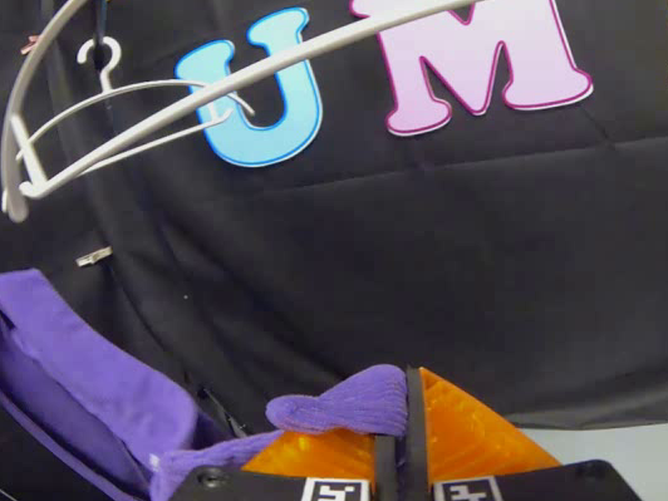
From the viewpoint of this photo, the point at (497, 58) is 52 cm away.
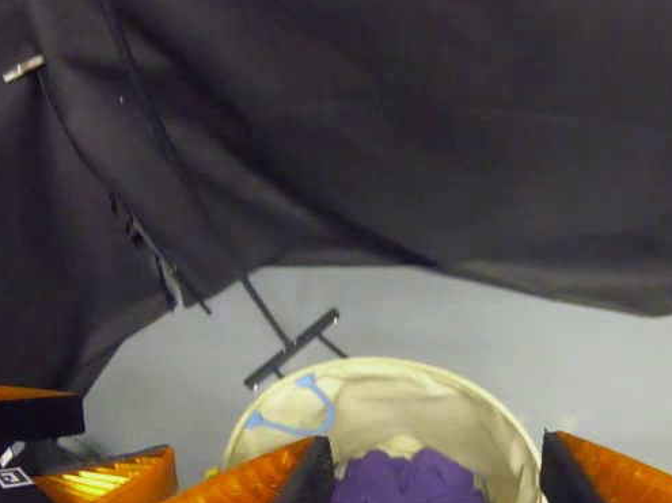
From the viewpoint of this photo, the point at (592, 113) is 63 cm away.
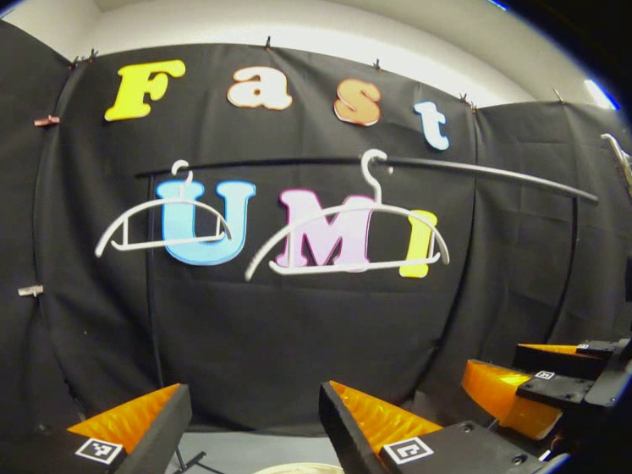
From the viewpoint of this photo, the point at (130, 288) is 75 cm away.
